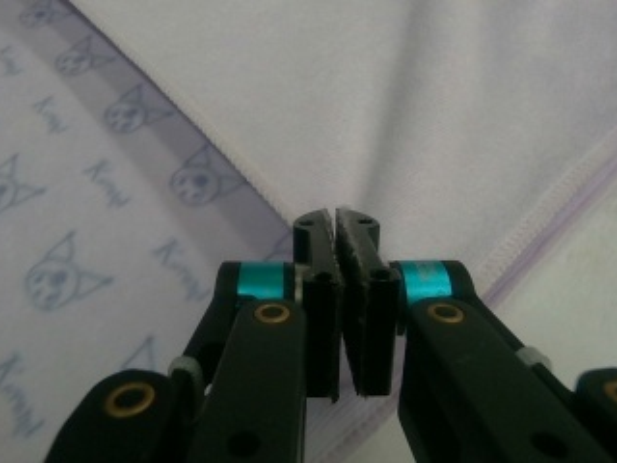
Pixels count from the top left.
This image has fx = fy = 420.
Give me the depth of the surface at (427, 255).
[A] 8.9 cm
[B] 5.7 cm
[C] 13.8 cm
C
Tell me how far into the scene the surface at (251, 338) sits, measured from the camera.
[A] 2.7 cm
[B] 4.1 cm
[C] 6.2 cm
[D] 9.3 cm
C
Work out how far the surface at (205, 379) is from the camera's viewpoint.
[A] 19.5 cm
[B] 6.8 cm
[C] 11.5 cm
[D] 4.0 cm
B
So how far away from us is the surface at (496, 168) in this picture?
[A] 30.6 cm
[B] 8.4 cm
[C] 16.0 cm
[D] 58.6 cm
C
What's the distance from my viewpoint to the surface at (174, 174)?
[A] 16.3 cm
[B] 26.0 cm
A
